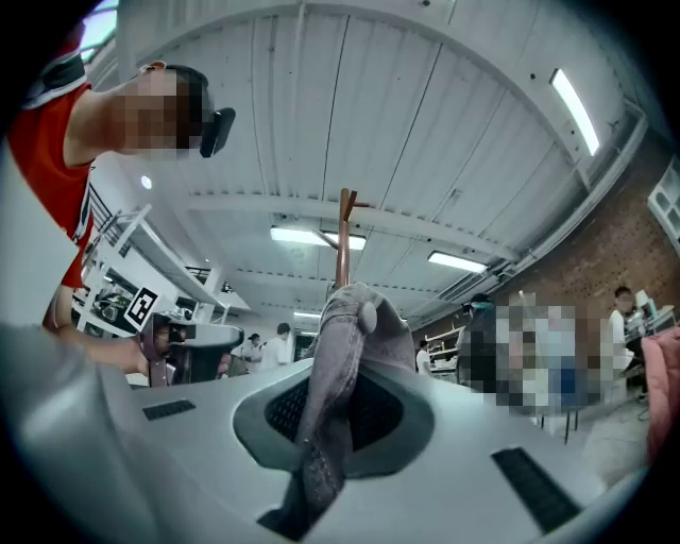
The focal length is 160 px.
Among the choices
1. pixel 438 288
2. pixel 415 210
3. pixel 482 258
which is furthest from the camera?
pixel 438 288

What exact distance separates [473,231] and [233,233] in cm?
381.8

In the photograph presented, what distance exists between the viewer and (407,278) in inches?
128.96

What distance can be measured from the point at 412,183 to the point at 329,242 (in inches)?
66.99

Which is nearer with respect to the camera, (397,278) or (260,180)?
(260,180)

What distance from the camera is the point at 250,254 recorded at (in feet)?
9.09

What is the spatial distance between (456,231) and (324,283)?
2.63 m

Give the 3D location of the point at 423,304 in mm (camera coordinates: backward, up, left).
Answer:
(-4129, -888, -2300)

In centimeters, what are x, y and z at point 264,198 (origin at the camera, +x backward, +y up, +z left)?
(-173.9, 90.3, 92.9)

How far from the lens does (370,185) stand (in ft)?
5.43

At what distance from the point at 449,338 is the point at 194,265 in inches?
309.88

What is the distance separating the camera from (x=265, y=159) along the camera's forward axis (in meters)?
1.41

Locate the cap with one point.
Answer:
(356, 318)

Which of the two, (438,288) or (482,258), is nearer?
(482,258)

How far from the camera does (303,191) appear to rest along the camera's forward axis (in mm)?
1752

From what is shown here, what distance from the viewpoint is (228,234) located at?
232.3 cm

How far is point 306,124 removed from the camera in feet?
3.74

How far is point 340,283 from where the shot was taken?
1.164ft
